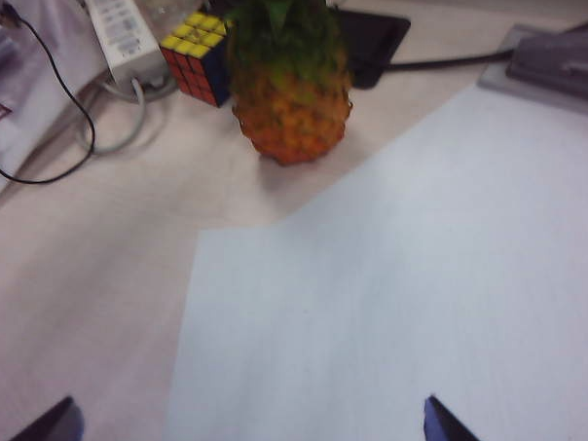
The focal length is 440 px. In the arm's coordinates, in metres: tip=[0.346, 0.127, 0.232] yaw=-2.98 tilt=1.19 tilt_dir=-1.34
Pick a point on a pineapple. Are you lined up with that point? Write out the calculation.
Pineapple: at (287, 55)
Going straight down, the gripper lands: below the picture
Error right in the picture ≈ -0.012 m
Error up in the picture ≈ 0.250 m
Picture right, in the arm's axes = (cos(yaw), sin(yaw)) = (cos(-2.98), sin(-2.98)) = (-0.987, -0.161)
Picture up, in the arm's axes = (-sin(yaw), cos(yaw)) = (0.161, -0.987)
Move = error right × picture right + error up × picture up = -0.012 × (-0.987, -0.161) + 0.250 × (0.161, -0.987) = (0.052, -0.245) m
Goal = tip + move = (0.346, 0.127) + (0.052, -0.245) = (0.398, -0.118) m
Length of the move = √(0.052² + (-0.245)²) = 0.250 m
Lined up (within 0.02 m)? 0.250 ≥ 0.02, so no
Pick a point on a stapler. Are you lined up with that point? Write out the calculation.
Stapler: at (560, 61)
Going straight down, the gripper lands: below the picture
Error right in the picture ≈ 0.204 m
Error up in the picture ≈ 0.311 m
Picture right, in the arm's axes = (cos(yaw), sin(yaw)) = (cos(-2.98), sin(-2.98)) = (-0.987, -0.161)
Picture up, in the arm's axes = (-sin(yaw), cos(yaw)) = (0.161, -0.987)
Move = error right × picture right + error up × picture up = 0.204 × (-0.987, -0.161) + 0.311 × (0.161, -0.987) = (-0.151, -0.340) m
Goal = tip + move = (0.346, 0.127) + (-0.151, -0.340) = (0.195, -0.213) m
Length of the move = √((-0.151)² + (-0.340)²) = 0.372 m
Lined up (within 0.02 m)? 0.372 ≥ 0.02, so no
